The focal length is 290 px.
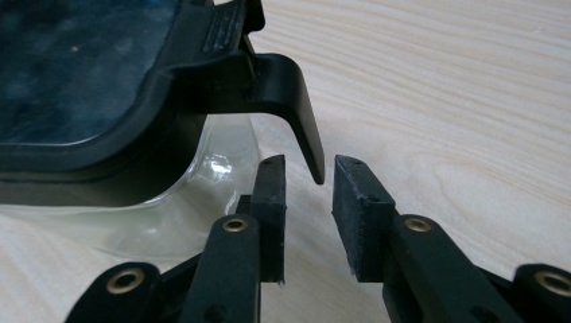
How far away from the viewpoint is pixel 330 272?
12.3 cm

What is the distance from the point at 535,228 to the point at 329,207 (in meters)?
0.086

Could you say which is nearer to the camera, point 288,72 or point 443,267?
point 443,267

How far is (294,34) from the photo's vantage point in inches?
8.11

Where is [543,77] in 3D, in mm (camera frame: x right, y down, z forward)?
(143, -47, 161)

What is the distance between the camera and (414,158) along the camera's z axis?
0.145 metres

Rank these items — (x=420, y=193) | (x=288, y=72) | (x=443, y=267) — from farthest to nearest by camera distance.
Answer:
(x=420, y=193), (x=288, y=72), (x=443, y=267)

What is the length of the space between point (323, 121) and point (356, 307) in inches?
3.69

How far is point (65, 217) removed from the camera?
152 millimetres

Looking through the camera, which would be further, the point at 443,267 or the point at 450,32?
the point at 450,32

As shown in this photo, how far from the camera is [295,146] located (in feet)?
0.516

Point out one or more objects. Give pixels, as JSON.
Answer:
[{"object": "black lid", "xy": [86, 74]}]

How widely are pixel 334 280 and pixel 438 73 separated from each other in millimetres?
133

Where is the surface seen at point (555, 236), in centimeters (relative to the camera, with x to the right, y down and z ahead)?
(11.1, 3.1, 12.0)

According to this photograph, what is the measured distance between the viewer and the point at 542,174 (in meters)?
0.133

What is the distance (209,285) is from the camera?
5.1 cm

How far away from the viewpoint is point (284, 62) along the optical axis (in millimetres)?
83

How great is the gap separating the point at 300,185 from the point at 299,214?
1.5 centimetres
